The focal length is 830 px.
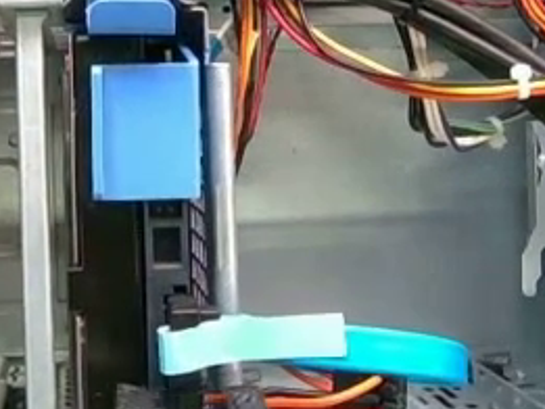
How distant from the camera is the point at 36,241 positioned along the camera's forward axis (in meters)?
0.157

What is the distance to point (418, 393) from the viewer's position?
0.330 meters

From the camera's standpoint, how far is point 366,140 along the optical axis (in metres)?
0.334

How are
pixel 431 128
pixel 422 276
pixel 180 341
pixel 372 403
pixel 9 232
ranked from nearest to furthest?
pixel 180 341 < pixel 372 403 < pixel 431 128 < pixel 9 232 < pixel 422 276

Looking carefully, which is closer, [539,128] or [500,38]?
[500,38]

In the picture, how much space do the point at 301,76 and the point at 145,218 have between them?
0.178m

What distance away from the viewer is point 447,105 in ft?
1.051

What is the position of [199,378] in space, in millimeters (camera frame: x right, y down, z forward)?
(-14, 33, 161)

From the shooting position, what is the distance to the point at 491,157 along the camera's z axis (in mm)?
345

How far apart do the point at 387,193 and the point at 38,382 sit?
0.666ft

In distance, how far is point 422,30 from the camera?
253 millimetres

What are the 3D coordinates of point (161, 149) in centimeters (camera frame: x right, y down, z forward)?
(-2.1, -1.1, 15.7)

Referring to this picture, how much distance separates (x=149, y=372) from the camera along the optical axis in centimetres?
16.3

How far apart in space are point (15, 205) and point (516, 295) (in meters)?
0.201

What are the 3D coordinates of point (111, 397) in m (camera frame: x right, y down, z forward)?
(-0.030, 0.036, 0.157)

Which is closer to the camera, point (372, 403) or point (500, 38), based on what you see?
point (372, 403)

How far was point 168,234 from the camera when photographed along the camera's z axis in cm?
16.3

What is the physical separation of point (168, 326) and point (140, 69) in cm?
4.9

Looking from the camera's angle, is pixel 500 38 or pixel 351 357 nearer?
pixel 351 357

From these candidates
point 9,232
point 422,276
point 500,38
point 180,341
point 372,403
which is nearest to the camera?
point 180,341

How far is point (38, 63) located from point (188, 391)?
0.225ft

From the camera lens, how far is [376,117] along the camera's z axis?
1.098 ft

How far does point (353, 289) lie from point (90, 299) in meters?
0.190
